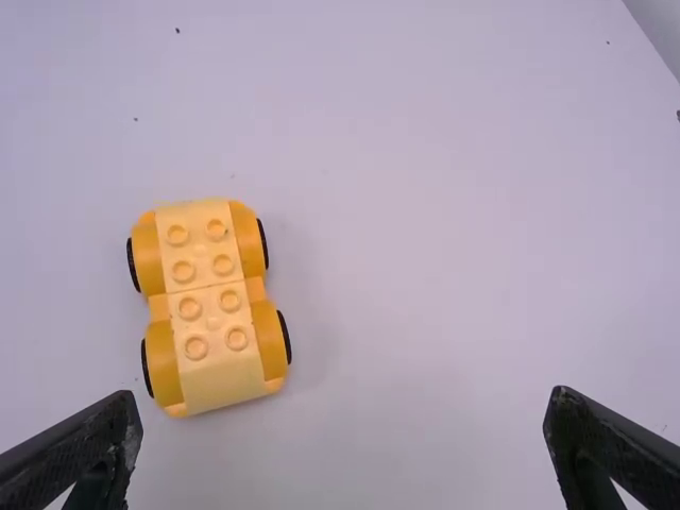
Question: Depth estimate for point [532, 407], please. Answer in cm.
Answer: The camera is 22.6 centimetres from point [532, 407].

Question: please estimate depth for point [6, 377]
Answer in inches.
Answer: It's about 7.0 inches away.

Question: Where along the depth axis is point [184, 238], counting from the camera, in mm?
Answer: Point [184, 238] sits about 171 millimetres away.

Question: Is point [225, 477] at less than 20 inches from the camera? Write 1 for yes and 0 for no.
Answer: 1

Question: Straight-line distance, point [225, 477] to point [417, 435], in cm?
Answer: roughly 9.3 centimetres

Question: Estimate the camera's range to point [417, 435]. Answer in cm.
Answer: The camera is 20.8 centimetres from point [417, 435].

